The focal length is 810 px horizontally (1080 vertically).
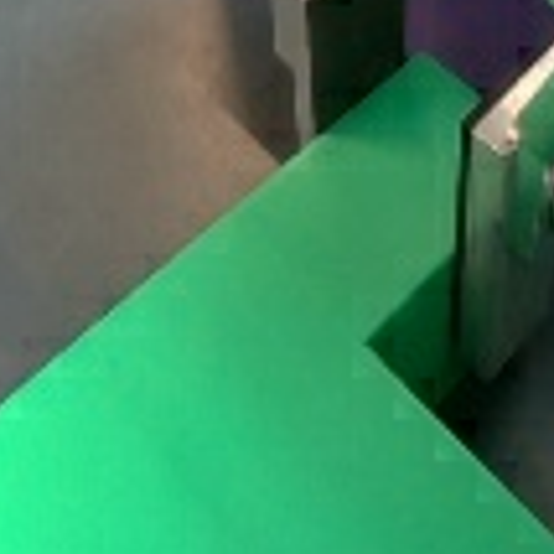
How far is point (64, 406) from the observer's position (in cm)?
11.7

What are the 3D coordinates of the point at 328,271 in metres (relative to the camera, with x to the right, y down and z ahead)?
(0.008, 0.000, 0.125)

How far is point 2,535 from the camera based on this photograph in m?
0.107

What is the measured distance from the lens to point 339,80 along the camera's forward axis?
0.463 feet

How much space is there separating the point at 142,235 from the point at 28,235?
0.92 inches

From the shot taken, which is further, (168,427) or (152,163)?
(152,163)

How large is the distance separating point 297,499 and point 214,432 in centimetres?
1.4

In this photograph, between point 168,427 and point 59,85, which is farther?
point 59,85

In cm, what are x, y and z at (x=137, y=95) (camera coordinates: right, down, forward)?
(-3.2, -3.1, 19.8)

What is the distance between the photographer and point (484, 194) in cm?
11.4

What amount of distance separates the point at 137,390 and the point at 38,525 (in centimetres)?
1.9

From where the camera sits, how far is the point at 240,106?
19.3cm

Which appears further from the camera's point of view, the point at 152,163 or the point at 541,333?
the point at 152,163

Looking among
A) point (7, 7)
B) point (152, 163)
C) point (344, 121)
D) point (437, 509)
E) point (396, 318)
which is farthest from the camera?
point (7, 7)

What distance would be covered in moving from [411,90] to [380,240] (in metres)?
0.029

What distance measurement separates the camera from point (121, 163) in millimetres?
186

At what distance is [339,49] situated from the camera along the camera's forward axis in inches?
5.43

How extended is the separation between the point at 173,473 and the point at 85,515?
0.039 feet

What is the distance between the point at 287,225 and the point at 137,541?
0.150ft

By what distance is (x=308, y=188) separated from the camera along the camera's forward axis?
0.441 feet

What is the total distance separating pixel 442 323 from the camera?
13.3cm

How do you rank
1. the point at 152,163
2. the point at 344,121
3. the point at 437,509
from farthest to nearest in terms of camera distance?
the point at 152,163, the point at 344,121, the point at 437,509

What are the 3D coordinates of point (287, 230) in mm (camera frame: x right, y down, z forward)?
(2, -5, 130)
